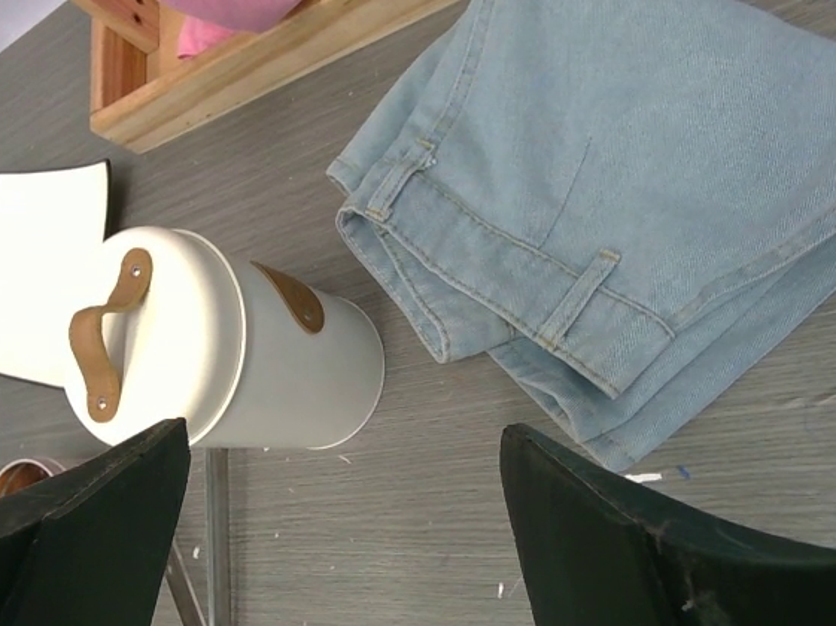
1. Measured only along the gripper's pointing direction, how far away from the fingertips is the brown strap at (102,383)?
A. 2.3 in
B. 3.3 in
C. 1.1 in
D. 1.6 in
B
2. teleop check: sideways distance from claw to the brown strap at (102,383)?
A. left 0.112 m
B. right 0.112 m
A
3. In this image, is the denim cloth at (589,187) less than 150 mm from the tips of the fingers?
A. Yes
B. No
B
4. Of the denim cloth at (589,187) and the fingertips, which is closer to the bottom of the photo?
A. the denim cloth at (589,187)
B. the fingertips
B
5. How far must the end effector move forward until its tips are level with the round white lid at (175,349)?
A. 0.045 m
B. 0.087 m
B
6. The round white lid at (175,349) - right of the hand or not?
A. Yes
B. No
B
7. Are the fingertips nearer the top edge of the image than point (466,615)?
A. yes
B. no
A
